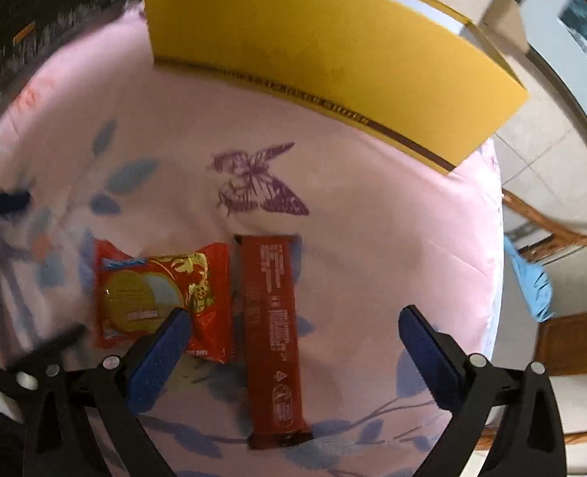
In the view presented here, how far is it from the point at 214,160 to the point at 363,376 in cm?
15.9

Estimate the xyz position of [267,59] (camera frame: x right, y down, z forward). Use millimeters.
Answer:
(-20, -133, 152)

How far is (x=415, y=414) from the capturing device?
112 mm

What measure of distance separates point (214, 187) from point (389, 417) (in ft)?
0.570

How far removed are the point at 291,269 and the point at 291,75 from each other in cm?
14.1

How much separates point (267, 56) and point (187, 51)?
0.078m

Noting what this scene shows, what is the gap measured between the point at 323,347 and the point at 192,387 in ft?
0.237

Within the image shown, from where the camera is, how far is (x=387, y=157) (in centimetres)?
17.5

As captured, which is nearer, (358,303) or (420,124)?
(358,303)

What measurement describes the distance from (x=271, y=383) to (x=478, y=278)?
16.4 cm

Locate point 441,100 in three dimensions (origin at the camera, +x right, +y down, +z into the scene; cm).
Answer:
(10.1, -9.4, 13.0)

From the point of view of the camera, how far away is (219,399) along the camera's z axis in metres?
0.104

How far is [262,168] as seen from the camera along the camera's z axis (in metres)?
0.155

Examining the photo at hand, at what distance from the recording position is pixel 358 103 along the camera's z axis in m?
0.163

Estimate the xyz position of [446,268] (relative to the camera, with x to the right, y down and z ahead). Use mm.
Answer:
(106, 21, 150)

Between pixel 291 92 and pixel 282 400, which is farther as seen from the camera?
pixel 291 92

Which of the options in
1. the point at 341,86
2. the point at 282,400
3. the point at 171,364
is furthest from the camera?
the point at 341,86

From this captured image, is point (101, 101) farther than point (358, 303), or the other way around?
point (101, 101)

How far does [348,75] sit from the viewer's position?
144 mm

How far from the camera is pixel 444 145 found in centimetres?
16.1

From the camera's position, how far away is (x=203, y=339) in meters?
0.110

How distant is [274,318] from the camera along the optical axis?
0.123 meters

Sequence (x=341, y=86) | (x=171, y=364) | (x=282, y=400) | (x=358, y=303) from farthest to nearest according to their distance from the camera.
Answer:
(x=341, y=86), (x=358, y=303), (x=282, y=400), (x=171, y=364)
